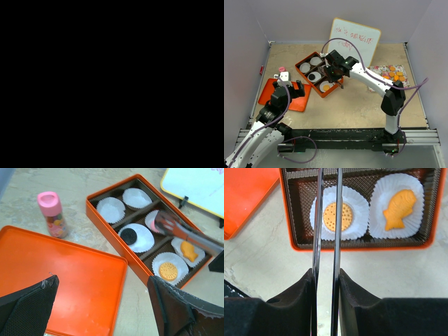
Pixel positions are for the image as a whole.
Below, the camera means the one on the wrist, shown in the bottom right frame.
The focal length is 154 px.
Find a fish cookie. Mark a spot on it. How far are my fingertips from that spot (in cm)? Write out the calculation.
Where the fingertips would meet: pixel (325, 270), depth: about 15.0 cm
Fish cookie: pixel (399, 208), depth: about 22.2 cm
Forward = object depth - fingertip depth = 22.2 - 15.0 = 7.2 cm
Right of the fingertips: about 10.6 cm
Down from the fingertips: about -8.3 cm
Straight-line distance = sqrt(forward^2 + right^2 + down^2) = sqrt(7.2^2 + 10.6^2 + (-8.3)^2) = 15.3 cm
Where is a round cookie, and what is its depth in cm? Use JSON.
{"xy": [330, 217], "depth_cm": 24.8}
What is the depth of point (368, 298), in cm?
7.6
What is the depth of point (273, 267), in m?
0.320
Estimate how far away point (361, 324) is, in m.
0.054
